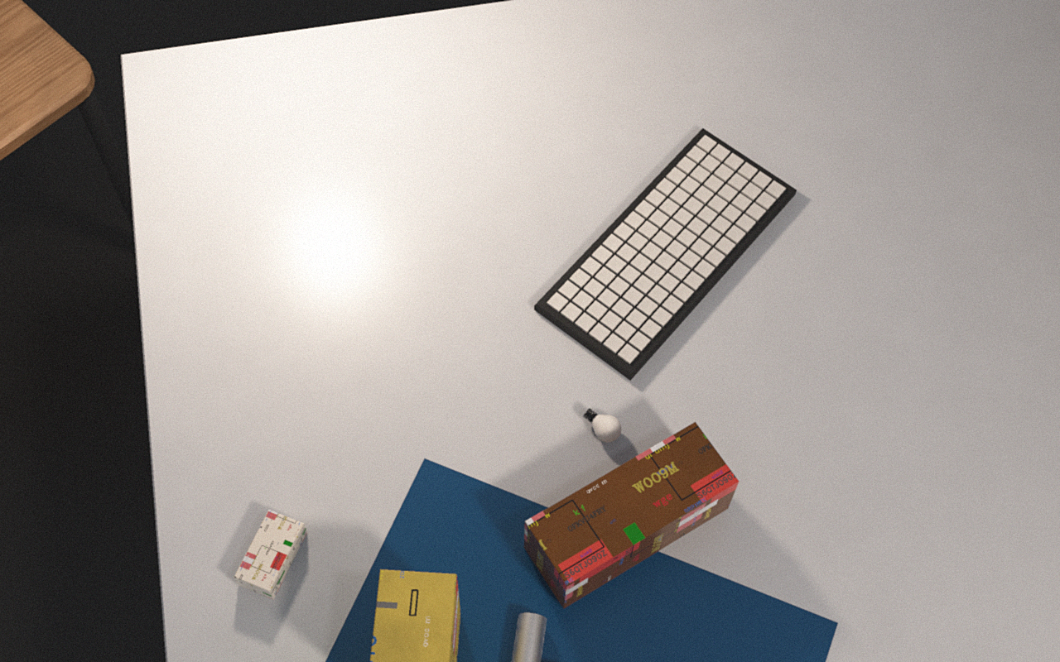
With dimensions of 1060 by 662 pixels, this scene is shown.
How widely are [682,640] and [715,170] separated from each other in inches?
20.97

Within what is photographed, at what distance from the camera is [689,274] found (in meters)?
1.505

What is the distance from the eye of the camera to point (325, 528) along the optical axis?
4.533 feet

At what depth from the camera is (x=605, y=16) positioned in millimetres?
1685

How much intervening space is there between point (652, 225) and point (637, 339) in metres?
0.142

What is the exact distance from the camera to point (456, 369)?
1464 mm

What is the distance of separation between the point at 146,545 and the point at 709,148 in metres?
1.044

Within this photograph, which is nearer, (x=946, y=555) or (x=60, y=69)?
(x=946, y=555)

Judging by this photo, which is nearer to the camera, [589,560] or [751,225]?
[589,560]

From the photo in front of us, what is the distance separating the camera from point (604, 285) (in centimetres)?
149.8

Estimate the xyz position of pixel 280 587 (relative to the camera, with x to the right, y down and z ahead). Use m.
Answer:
(-0.241, 0.247, 1.354)

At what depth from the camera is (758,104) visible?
1.628 metres

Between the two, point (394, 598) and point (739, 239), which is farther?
point (739, 239)

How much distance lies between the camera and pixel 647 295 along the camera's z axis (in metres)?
1.493

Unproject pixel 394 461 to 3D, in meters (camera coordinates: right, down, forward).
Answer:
(-0.137, 0.132, 1.416)

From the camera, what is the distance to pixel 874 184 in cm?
157.9

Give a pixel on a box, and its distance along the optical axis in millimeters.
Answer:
[271,554], 1340 millimeters

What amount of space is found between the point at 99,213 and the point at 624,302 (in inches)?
46.45
